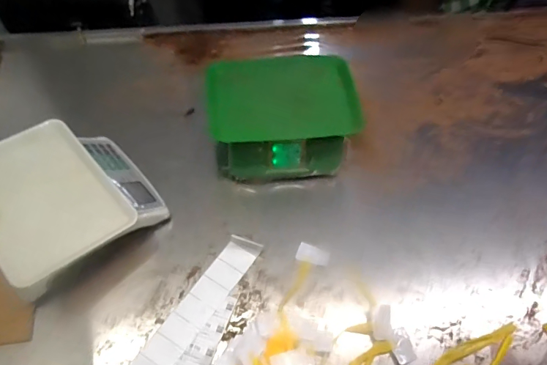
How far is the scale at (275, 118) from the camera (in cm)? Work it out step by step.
Opposite edges: (206, 116), (363, 116)
Physical size ≈ 32.1 cm
Apparent size = 363 − 206 = 157 px
Focal length ≈ 410 px
Distance from the camera = focal length × physical size ÷ apparent size = 410 × 32.1 ÷ 157 = 83.8 cm
